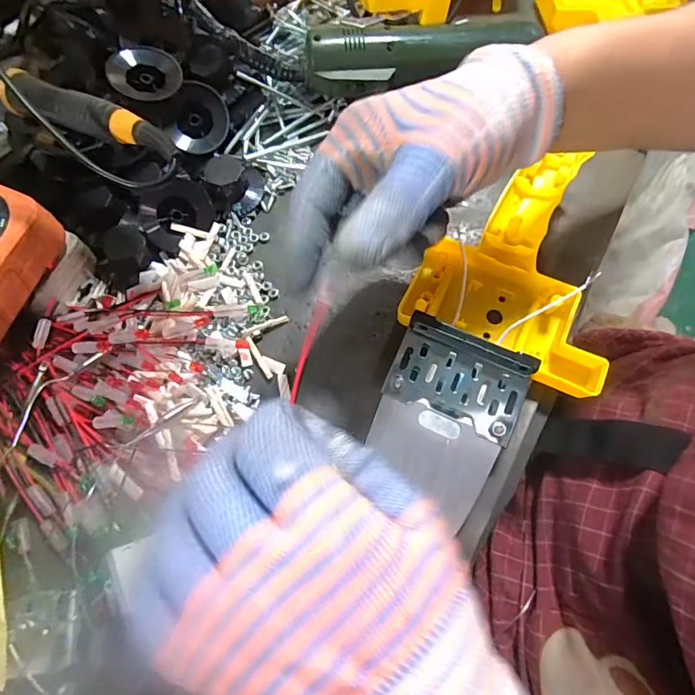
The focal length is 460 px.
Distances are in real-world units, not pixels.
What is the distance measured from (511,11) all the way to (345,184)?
343 millimetres

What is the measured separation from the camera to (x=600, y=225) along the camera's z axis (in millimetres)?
327

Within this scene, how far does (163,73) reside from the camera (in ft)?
1.089

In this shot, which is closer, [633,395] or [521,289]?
[521,289]

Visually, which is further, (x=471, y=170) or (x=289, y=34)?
(x=289, y=34)

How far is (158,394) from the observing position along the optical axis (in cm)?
27.6

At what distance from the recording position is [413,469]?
25.5 centimetres

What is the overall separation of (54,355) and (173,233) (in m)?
0.108

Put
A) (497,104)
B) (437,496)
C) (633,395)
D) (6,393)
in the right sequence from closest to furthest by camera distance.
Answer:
(497,104) → (437,496) → (6,393) → (633,395)

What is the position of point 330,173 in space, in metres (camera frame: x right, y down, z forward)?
(-0.007, -0.076, 0.200)

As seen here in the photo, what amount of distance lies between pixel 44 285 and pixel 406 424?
240 mm

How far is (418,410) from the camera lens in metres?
0.262

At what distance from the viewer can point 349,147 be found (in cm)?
19.8

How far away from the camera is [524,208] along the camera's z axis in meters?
0.311

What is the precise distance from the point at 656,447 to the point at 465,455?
14.0cm

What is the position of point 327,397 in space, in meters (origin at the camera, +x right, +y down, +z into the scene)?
(-0.012, 0.032, 0.289)

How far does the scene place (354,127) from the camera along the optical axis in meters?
0.197

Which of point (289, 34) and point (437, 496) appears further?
point (289, 34)

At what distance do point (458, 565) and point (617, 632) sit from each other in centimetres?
21.0

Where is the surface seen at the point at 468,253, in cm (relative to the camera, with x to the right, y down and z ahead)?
(7.9, -6.1, 29.7)

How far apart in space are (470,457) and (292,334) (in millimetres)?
134

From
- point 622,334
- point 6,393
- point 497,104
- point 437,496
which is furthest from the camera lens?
point 622,334

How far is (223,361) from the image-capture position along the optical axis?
29.2cm
